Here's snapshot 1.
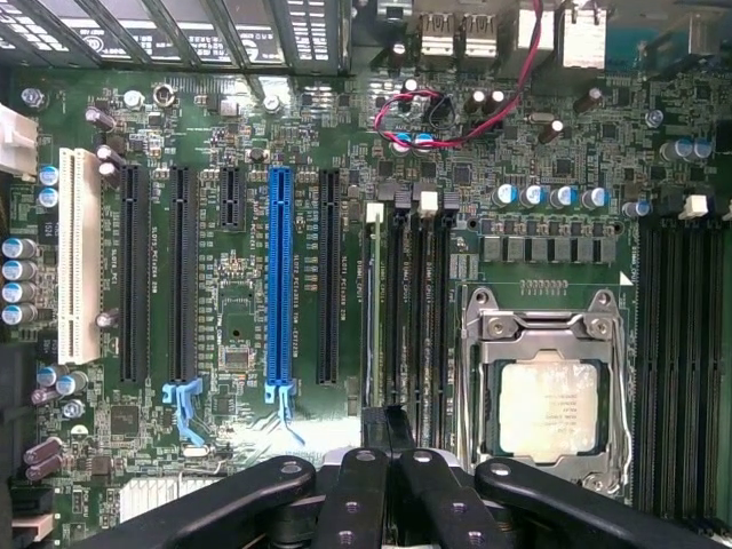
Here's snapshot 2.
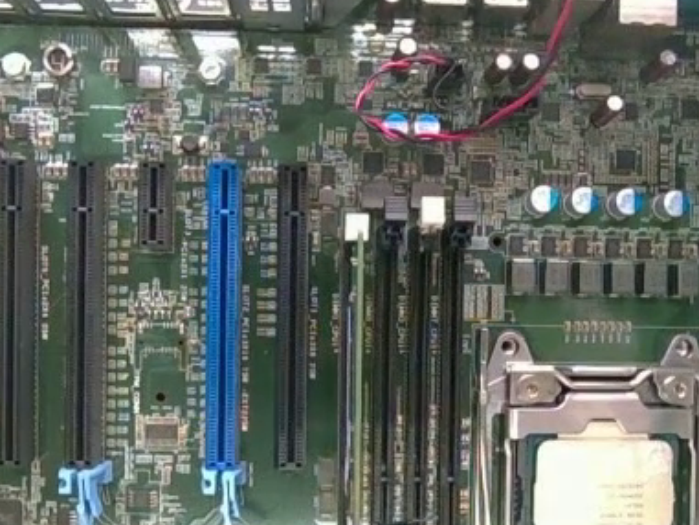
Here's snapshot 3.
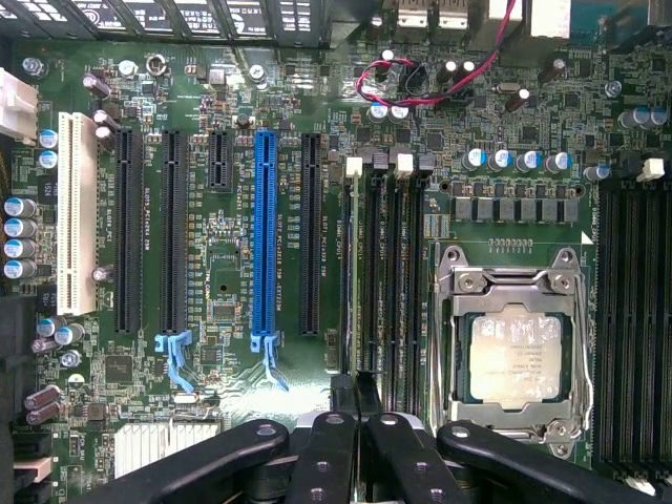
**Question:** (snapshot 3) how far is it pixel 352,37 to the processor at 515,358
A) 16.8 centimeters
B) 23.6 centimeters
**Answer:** A

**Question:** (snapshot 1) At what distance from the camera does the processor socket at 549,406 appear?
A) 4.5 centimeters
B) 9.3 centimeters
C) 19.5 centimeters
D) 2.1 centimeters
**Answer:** C

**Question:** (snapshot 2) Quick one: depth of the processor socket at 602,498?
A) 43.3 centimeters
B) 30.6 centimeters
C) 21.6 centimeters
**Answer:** C

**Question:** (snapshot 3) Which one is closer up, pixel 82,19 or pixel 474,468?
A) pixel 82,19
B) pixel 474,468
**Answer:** B

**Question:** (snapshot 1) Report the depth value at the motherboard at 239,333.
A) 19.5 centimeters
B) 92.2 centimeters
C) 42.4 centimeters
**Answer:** A

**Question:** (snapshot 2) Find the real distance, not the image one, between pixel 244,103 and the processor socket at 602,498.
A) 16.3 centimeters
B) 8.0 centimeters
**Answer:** A

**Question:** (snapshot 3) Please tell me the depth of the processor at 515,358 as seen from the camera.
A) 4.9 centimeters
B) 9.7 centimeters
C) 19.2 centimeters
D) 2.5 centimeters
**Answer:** C

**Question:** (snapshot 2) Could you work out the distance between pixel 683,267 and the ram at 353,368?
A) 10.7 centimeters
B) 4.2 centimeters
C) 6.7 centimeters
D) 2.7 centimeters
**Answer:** A

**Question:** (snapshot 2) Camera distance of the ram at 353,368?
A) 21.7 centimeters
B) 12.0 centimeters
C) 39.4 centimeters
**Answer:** A

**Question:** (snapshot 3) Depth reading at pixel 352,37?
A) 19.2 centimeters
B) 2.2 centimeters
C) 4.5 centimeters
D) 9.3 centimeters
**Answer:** A

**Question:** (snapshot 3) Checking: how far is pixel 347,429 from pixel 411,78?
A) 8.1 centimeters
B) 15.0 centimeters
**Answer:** B

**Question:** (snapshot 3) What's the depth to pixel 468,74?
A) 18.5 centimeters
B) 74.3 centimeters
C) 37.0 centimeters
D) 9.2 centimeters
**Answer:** A

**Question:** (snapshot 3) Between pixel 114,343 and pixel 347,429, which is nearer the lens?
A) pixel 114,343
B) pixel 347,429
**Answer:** B

